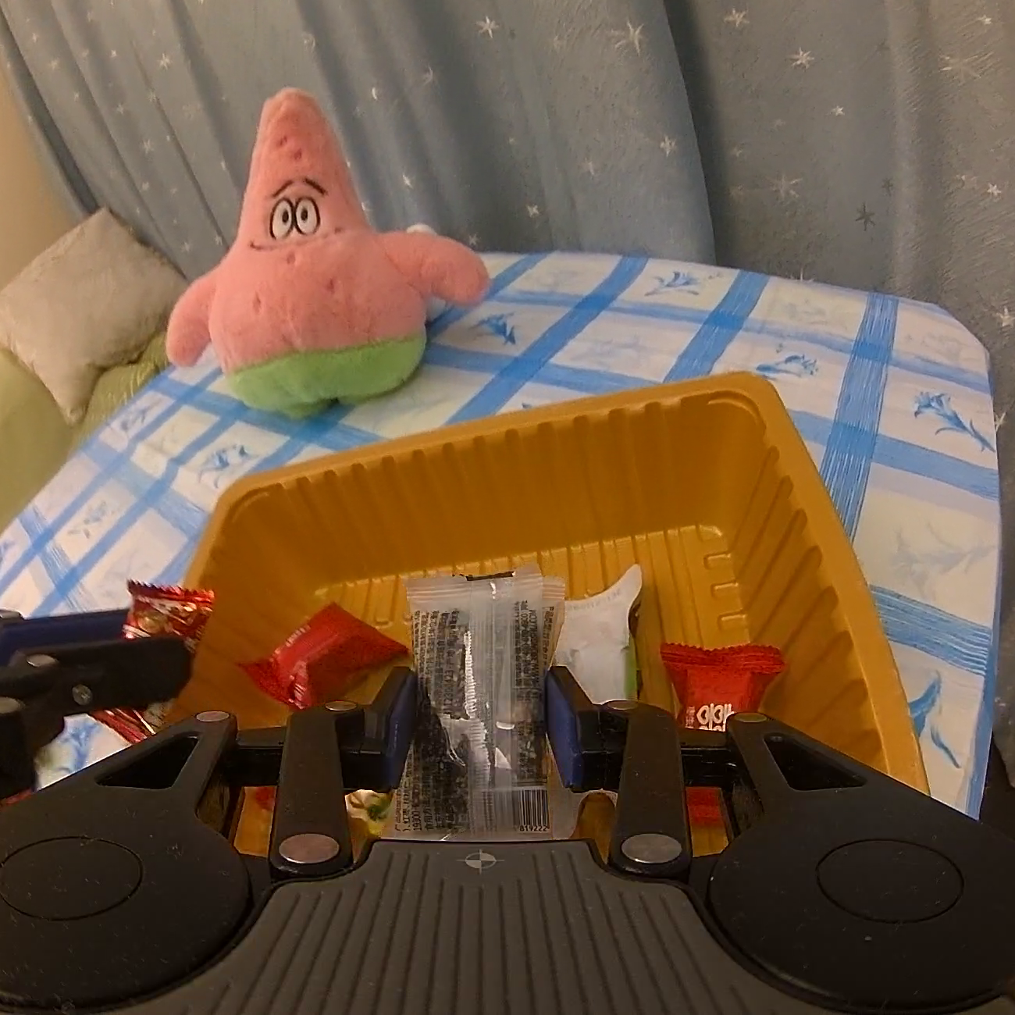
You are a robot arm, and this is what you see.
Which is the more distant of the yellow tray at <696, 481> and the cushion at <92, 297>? The cushion.
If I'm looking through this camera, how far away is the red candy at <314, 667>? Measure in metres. 0.238 metres.
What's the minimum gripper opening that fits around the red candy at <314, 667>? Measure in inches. 1.4 inches.
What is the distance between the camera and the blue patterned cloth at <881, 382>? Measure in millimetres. 305 millimetres.
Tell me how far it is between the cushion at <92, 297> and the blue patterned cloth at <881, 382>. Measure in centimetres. 139.3 centimetres.
